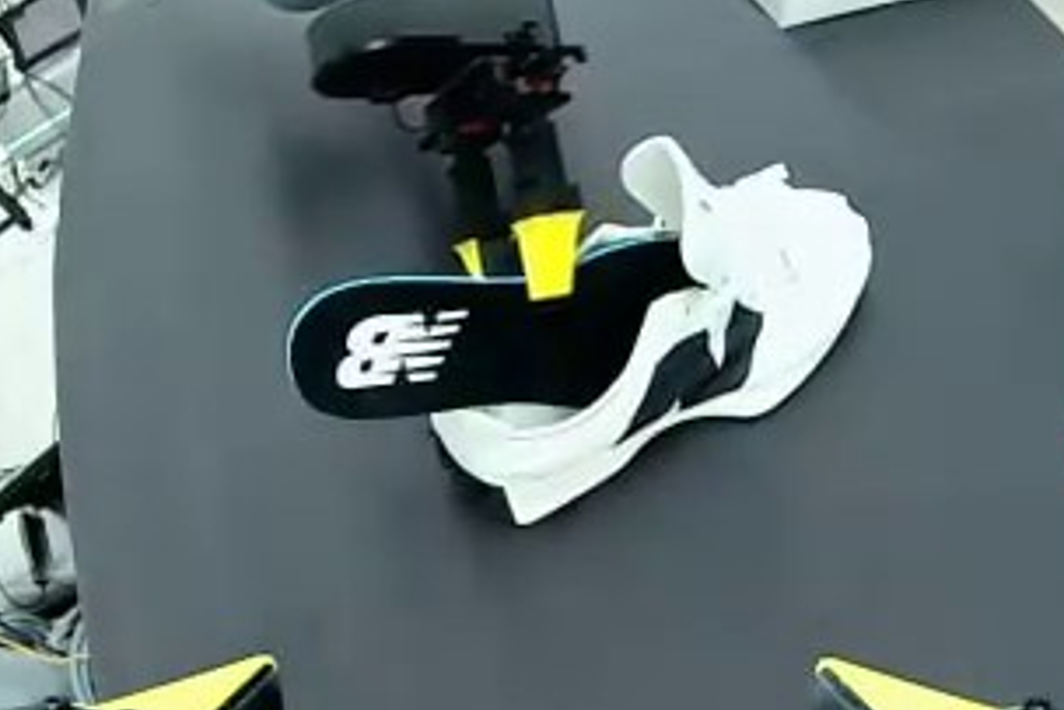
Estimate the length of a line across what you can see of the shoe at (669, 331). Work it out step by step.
True size ≈ 25.0 cm
Edge pixels: (526, 523), (786, 176)
Apparent size = √((786 - 526)² + (523 - 176)²) = 434 px
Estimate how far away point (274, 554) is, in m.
0.437
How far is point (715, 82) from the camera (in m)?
0.535
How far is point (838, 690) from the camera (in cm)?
10.4
